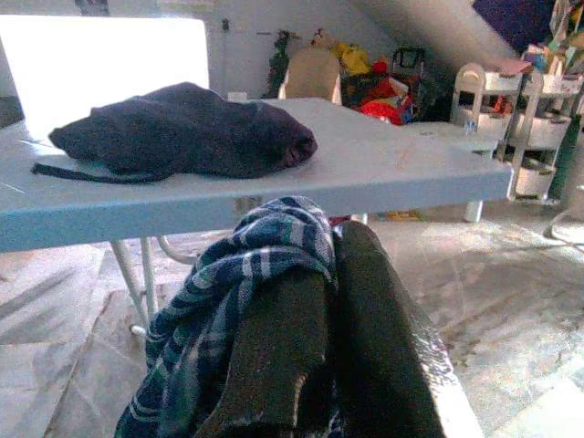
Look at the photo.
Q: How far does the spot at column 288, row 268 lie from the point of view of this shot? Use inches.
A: 2.6
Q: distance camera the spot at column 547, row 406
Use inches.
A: 38.1
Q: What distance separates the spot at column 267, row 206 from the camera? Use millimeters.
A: 84
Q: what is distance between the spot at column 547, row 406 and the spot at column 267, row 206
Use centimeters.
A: 122.4
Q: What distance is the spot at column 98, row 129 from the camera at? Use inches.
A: 17.2
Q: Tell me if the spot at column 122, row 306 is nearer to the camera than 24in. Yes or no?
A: No
